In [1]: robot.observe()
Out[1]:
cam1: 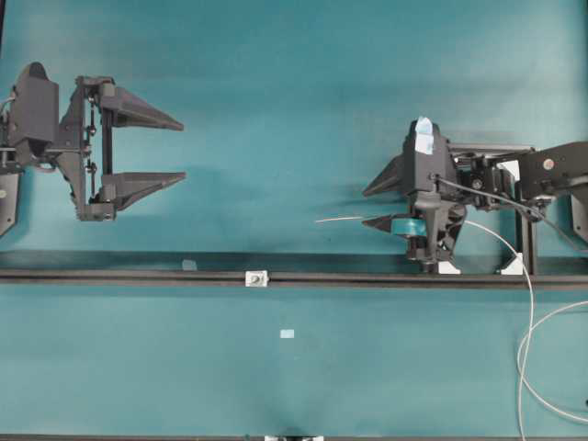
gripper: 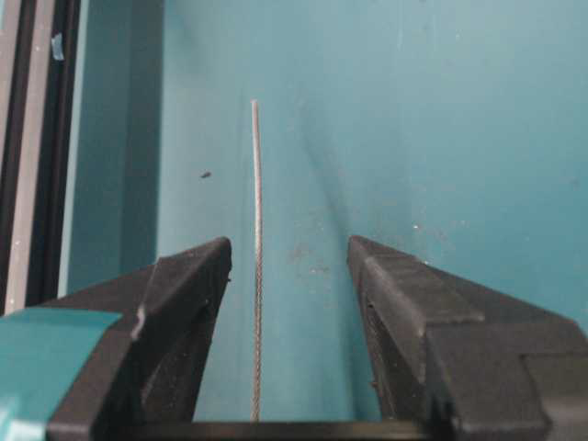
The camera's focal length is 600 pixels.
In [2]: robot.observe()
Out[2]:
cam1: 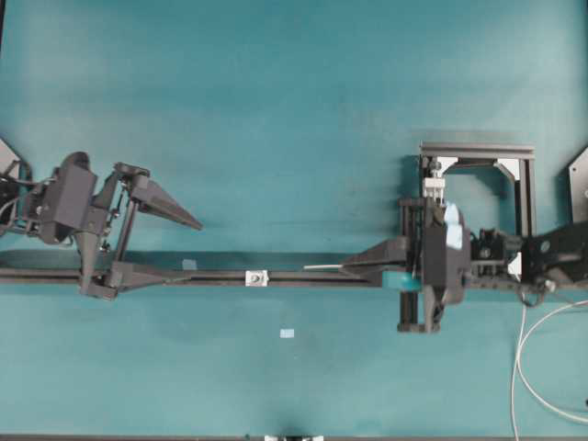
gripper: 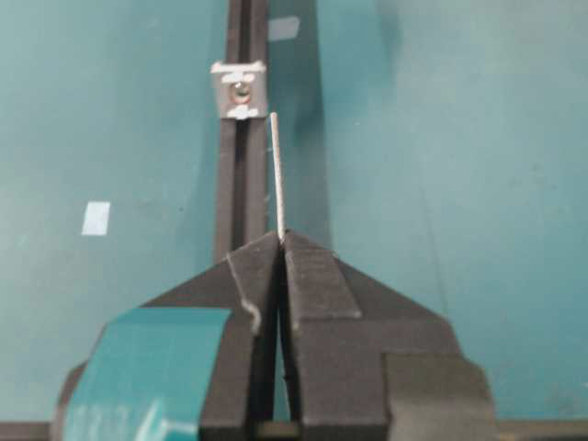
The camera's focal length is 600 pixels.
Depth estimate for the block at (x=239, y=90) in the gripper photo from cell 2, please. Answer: 24.0 centimeters
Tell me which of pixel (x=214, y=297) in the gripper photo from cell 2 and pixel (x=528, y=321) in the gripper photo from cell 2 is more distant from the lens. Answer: Pixel (x=528, y=321) in the gripper photo from cell 2
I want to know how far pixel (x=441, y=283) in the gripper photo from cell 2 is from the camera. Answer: 25.1 centimeters
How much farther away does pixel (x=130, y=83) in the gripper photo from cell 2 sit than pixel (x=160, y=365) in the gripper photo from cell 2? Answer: 24.0 centimeters
